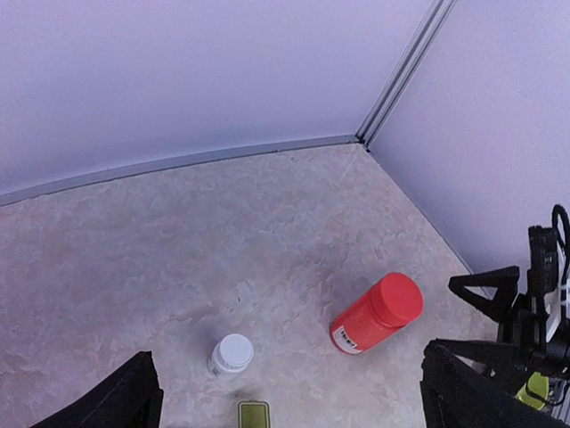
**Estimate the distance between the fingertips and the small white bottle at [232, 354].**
16.3 cm

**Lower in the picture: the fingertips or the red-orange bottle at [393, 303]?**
the fingertips

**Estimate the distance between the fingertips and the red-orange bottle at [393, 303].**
20.0 cm

